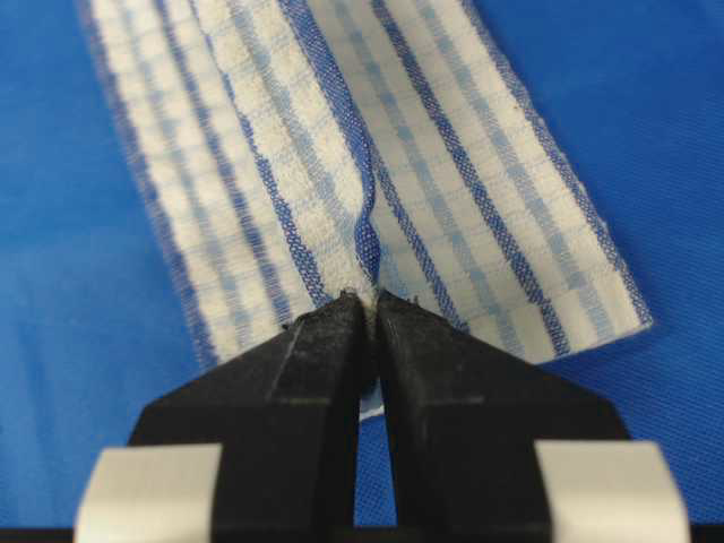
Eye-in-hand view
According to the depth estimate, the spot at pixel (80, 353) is 23.2 centimeters from the camera.
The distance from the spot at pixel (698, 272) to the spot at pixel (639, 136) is 4.7 centimeters.
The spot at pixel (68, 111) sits 26.0 centimeters from the camera.
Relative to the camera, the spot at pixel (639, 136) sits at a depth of 23.1 centimeters.
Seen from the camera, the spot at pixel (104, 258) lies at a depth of 24.1 centimeters.
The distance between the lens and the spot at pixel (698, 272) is 21.6 centimeters.
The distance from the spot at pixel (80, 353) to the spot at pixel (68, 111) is 8.9 centimeters.
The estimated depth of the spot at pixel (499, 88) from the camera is 23.7 centimeters.
